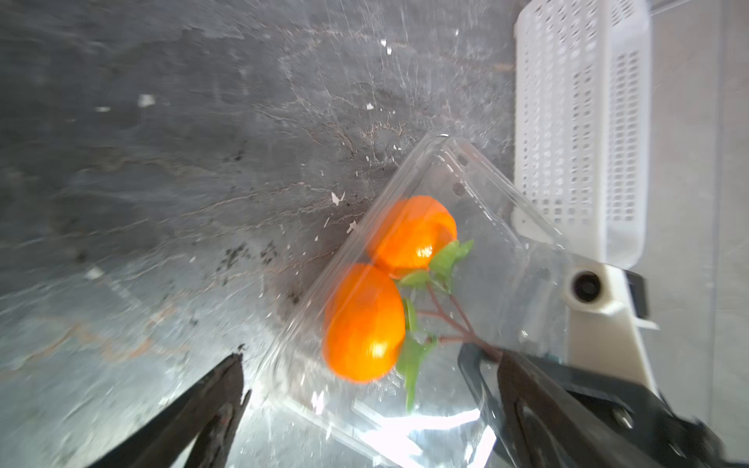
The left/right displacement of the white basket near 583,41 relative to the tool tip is 212 millimetres to the right.
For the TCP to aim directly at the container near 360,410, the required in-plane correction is 10 millimetres to the left and 131 millimetres down.
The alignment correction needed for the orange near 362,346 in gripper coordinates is 5 millimetres to the left and 27 millimetres down.
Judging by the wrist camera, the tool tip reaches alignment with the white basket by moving up.
